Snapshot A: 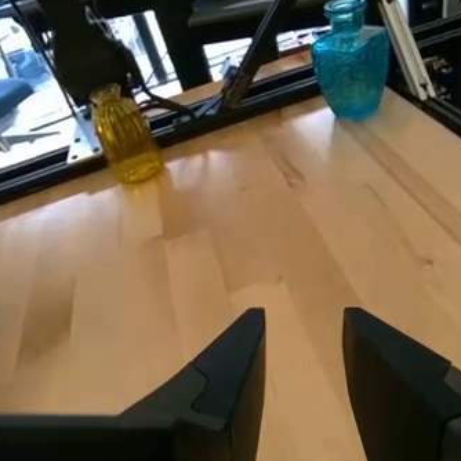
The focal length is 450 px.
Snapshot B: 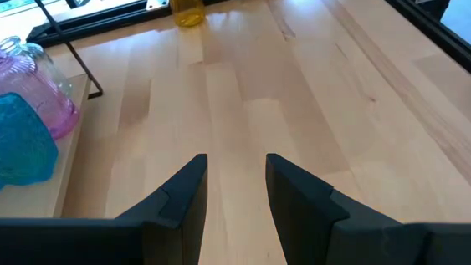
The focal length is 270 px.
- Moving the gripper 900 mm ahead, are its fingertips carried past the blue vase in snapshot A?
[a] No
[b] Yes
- [b]
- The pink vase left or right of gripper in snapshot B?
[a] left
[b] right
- [a]
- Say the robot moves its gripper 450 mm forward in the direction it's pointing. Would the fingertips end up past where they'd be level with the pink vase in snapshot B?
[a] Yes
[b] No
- [a]
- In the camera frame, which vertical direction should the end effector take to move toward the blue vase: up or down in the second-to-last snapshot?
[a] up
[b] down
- [a]
